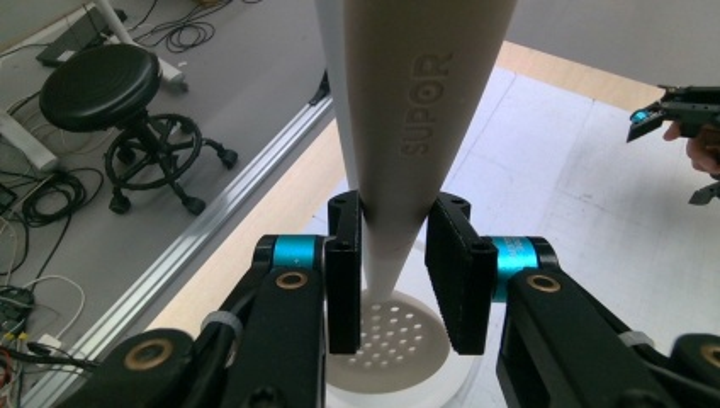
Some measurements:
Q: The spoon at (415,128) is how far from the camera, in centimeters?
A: 7.1 cm or so.
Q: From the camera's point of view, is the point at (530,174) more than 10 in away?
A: yes
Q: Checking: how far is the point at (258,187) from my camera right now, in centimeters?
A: Estimated at 132.8 cm.
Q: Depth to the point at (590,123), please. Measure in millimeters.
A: Roughly 546 mm from the viewpoint.
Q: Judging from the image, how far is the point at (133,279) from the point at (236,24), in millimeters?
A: Around 1289 mm.
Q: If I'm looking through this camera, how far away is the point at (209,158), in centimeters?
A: Its depth is about 139.8 cm.
